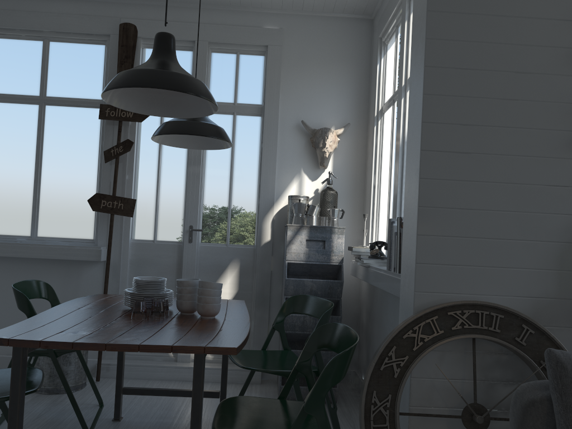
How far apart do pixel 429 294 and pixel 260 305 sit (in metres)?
2.54

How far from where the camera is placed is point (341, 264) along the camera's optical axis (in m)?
4.27

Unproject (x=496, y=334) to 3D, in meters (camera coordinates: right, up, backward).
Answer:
(1.06, -0.56, -2.50)

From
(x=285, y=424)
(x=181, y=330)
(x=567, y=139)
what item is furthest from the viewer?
(x=567, y=139)

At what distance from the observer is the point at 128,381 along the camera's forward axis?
459 cm

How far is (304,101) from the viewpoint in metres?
4.95

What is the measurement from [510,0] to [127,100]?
7.32ft

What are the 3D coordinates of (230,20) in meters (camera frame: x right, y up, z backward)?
(-0.55, 2.03, -4.94)

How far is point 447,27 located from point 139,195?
3.35 m

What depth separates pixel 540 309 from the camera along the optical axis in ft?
8.53

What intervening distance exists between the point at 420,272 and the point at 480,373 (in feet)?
2.01

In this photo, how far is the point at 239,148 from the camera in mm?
4976

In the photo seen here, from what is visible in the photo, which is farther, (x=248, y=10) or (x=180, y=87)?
(x=248, y=10)

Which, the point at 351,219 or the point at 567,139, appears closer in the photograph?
the point at 567,139

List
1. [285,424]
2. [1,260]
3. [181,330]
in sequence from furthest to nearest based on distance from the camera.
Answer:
[1,260], [181,330], [285,424]

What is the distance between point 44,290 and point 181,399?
4.66ft

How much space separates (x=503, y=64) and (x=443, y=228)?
3.04 feet

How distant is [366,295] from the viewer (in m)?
4.65

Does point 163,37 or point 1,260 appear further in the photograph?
point 1,260

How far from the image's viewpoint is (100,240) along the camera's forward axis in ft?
15.8

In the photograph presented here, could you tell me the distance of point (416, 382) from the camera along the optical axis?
2565 mm

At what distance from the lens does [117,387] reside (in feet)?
11.9

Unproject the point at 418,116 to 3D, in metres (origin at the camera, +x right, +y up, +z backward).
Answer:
(0.71, 0.58, -2.66)
